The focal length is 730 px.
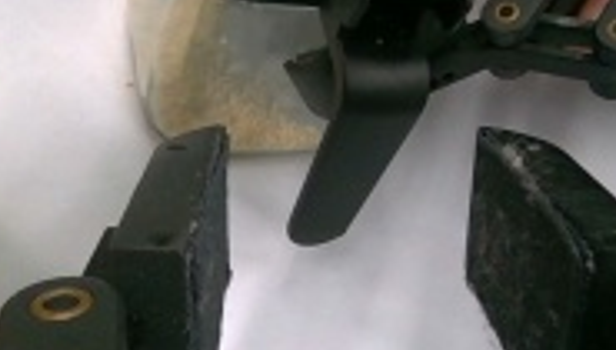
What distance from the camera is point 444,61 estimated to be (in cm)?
15.2

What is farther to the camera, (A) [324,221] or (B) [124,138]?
(B) [124,138]

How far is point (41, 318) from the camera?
6.8cm

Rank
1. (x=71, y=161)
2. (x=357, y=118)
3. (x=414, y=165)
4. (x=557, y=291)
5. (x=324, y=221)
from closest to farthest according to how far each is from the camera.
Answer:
(x=557, y=291) → (x=357, y=118) → (x=324, y=221) → (x=71, y=161) → (x=414, y=165)

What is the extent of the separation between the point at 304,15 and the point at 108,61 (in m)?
0.075

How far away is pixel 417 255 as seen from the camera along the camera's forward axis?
8.34 inches

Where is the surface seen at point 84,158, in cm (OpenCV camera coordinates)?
(-6.1, -0.4, 19.3)

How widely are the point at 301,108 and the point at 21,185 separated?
0.248ft

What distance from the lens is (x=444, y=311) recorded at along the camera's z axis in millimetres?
206

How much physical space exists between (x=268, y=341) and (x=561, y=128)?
0.134 meters

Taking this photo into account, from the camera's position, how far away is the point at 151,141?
202mm

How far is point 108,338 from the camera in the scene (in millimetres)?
65

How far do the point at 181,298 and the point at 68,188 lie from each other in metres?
0.124

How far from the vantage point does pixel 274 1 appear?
144mm

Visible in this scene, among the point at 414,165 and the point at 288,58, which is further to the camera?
the point at 414,165

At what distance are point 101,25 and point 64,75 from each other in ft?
0.072

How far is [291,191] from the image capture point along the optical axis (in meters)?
0.208

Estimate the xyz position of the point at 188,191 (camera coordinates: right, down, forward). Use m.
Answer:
(-0.014, 0.002, 0.086)

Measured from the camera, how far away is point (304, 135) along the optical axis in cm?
20.4

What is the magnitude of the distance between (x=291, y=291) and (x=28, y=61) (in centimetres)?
9.8

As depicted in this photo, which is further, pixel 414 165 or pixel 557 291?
pixel 414 165

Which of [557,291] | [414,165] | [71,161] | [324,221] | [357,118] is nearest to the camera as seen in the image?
[557,291]

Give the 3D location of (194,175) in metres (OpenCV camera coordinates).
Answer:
(-0.014, 0.000, 0.090)
